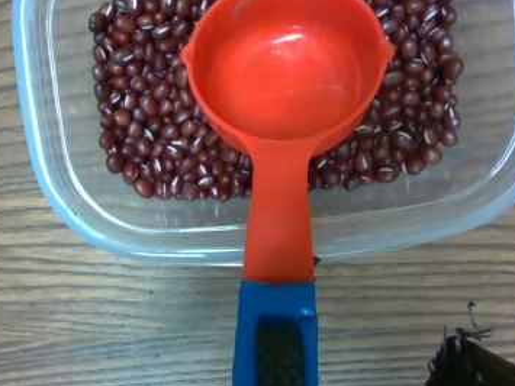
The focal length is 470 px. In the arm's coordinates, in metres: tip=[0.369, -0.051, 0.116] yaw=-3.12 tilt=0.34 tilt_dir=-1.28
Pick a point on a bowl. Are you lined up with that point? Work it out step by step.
Bowl: at (380, 218)
Going straight down, the gripper lands at: (234, 236)
Gap right in the picture ≈ 0.047 m
Gap up in the picture ≈ 0.020 m
Picture right, in the arm's axes = (cos(yaw), sin(yaw)) = (cos(-3.12), sin(-3.12)) = (-1.000, -0.022)
Picture up, in the arm's axes = (-sin(yaw), cos(yaw)) = (0.022, -1.000)
Move = gap right * picture right + gap up * picture up = 0.047 * (-1.000, -0.022) + 0.020 * (0.022, -1.000) = (-0.047, -0.021) m
New position = tip + move = (0.369, -0.051) + (-0.047, -0.021) = (0.322, -0.072) m
Length of the move = sqrt((-0.047)^2 + (-0.021)^2) = 0.051 m
Lined up (within 0.02 m)? 0.051 >= 0.02, so no
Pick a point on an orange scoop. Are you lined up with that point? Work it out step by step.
Orange scoop: at (287, 52)
Going straight down, the gripper lands at: (234, 236)
Gap right in the picture ≈ 0.020 m
Gap up in the picture ≈ 0.076 m
Picture right, in the arm's axes = (cos(yaw), sin(yaw)) = (cos(-3.12), sin(-3.12)) = (-1.000, -0.022)
Picture up, in the arm's axes = (-sin(yaw), cos(yaw)) = (0.022, -1.000)
Move = gap right * picture right + gap up * picture up = 0.020 * (-1.000, -0.022) + 0.076 * (0.022, -1.000) = (-0.018, -0.076) m
New position = tip + move = (0.369, -0.051) + (-0.018, -0.076) = (0.351, -0.127) m
Length of the move = sqrt((-0.018)^2 + (-0.076)^2) = 0.078 m
Lined up (within 0.02 m)? 0.078 >= 0.02, so no
